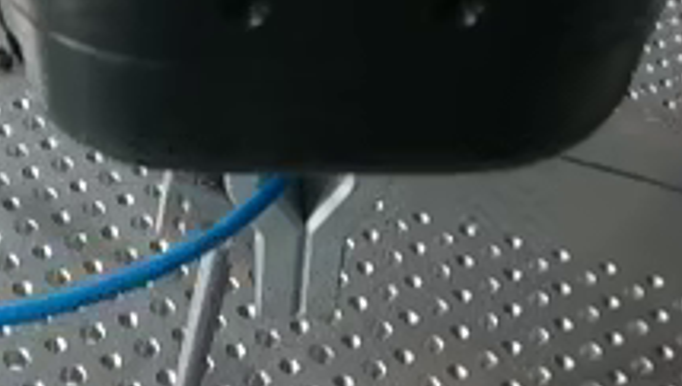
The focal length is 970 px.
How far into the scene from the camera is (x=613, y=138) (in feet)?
1.633

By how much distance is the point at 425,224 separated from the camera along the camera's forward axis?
415 millimetres

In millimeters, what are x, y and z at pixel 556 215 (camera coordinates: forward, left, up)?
(441, -93, -10)

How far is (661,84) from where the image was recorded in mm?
548

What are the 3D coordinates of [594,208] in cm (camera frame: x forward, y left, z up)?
(45.2, -11.2, -0.7)

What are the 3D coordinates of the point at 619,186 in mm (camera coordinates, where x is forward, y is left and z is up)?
(469, -128, 3)

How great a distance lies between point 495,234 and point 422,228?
3.3cm

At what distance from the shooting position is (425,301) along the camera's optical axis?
15.00 inches

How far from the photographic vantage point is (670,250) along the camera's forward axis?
443 millimetres

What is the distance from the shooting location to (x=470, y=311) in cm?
38.3

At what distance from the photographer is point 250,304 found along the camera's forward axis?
1.171ft

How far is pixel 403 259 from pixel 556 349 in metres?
0.067

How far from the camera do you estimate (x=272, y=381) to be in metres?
0.333

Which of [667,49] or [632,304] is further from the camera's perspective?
[667,49]

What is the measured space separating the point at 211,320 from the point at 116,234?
0.424 feet

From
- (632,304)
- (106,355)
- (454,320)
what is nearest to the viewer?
(106,355)

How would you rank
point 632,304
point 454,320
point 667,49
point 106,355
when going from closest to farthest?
point 106,355, point 454,320, point 632,304, point 667,49

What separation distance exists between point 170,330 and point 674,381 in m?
0.191

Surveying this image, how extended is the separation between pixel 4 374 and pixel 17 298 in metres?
0.033

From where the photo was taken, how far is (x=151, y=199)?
0.386 m

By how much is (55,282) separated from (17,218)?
0.106 ft

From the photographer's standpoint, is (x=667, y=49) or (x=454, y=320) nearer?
(x=454, y=320)
